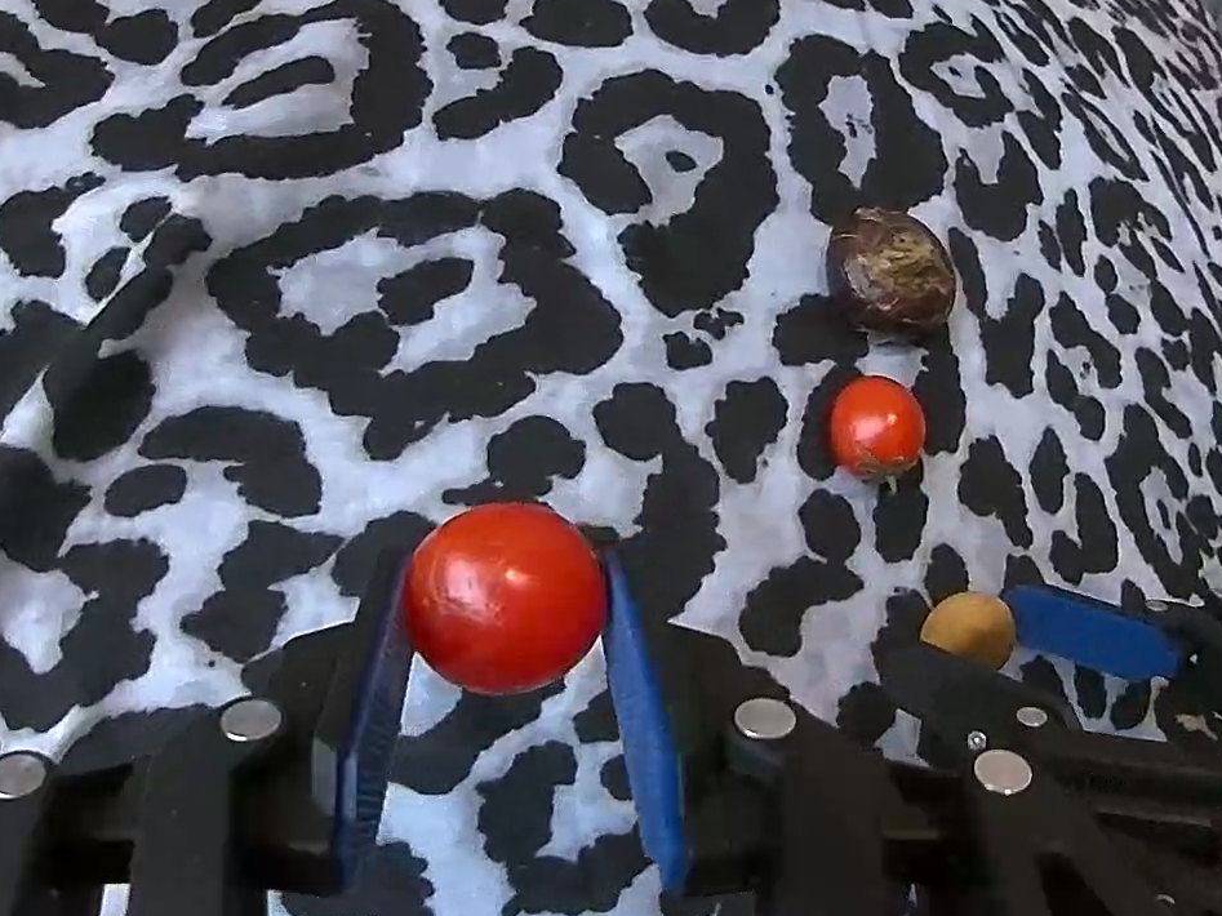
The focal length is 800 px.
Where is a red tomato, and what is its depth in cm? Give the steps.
Position in the image: (503, 588)
Endpoints: (404, 598), (605, 598)
Apparent span = 605 - 404 = 201 px
True span ≈ 2.9 cm
Depth = focal length * true span / apparent span = 800 * 2.9 / 201 = 11.5 cm
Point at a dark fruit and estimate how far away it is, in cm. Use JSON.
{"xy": [891, 275], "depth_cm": 20.6}
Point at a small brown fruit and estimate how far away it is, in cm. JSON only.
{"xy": [969, 623], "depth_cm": 17.6}
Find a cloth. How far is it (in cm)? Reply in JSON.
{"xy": [368, 118], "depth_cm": 21.2}
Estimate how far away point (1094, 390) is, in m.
0.230
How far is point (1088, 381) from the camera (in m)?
0.231
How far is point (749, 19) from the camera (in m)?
0.247
